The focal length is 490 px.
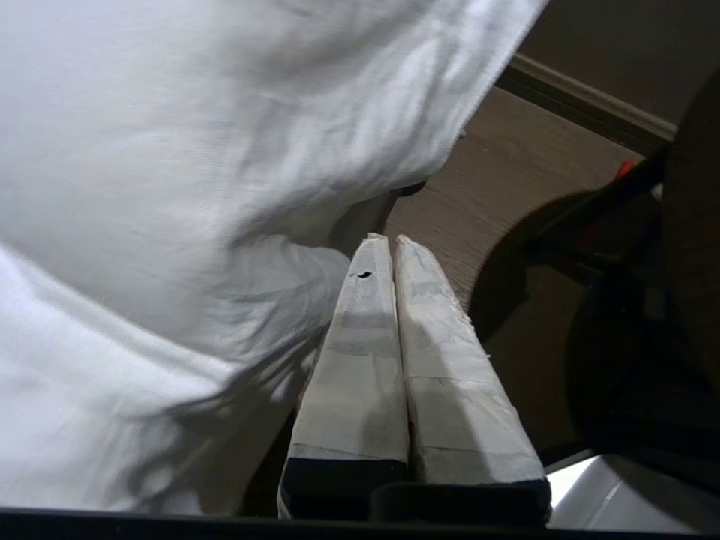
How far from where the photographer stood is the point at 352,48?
17.3cm

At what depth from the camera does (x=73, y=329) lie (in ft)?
0.58

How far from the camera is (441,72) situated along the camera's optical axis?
0.22 m

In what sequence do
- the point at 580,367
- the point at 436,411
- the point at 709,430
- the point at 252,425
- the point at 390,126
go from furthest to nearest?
the point at 580,367
the point at 709,430
the point at 252,425
the point at 390,126
the point at 436,411

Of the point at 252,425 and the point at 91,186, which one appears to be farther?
the point at 252,425

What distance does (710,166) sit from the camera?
12.13 inches

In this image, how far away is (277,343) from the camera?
0.649ft

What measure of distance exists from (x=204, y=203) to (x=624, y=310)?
77.0 centimetres

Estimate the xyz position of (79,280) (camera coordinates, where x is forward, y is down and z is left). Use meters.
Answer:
(0.157, 0.004, 0.092)

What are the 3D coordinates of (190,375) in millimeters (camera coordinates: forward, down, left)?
(186, 40, 65)

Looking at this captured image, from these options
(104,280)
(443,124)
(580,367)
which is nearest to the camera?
(104,280)

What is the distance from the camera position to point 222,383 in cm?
19.1

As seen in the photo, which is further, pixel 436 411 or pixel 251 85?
pixel 251 85

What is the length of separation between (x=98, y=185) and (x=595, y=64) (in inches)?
31.74

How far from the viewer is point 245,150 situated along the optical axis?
14.6 cm

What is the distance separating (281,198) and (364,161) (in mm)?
43

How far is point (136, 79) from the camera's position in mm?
127

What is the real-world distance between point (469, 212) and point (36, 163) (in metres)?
0.76

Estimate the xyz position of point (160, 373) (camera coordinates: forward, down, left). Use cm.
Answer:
(18.3, 3.9, 7.6)

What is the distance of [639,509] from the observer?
445 millimetres

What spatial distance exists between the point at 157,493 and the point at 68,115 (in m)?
0.18

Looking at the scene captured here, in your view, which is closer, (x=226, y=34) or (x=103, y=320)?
(x=226, y=34)

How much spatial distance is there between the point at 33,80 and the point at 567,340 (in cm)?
80.5
